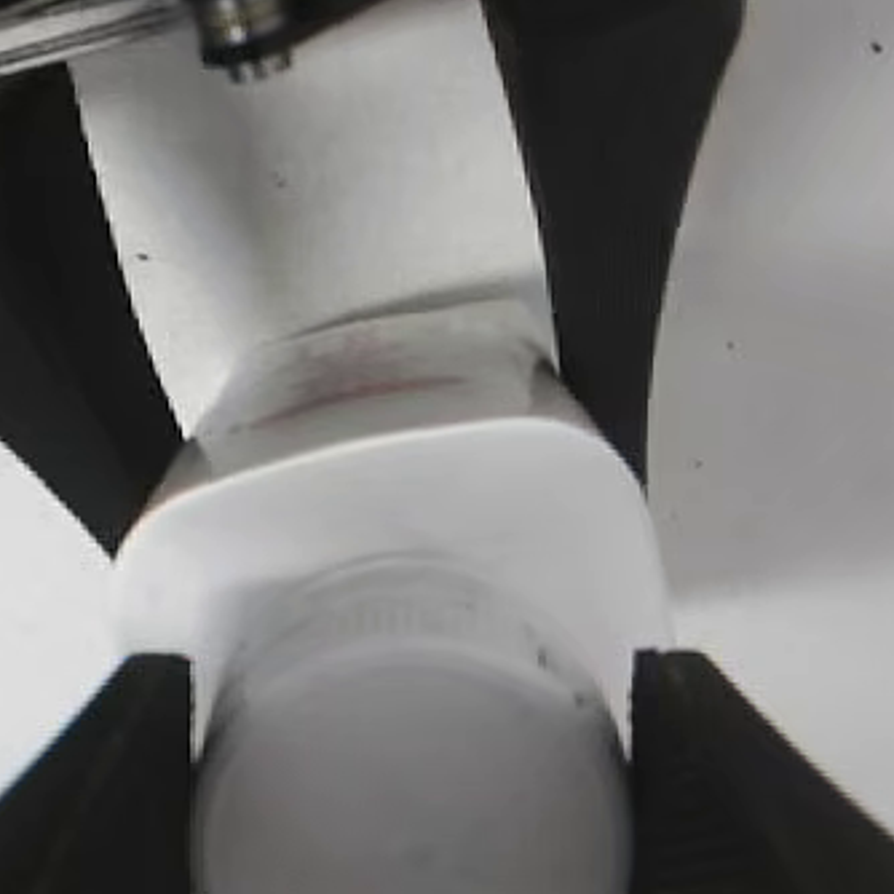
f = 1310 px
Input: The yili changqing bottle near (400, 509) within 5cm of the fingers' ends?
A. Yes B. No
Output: A
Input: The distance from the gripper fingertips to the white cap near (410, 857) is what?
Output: 1.3cm.
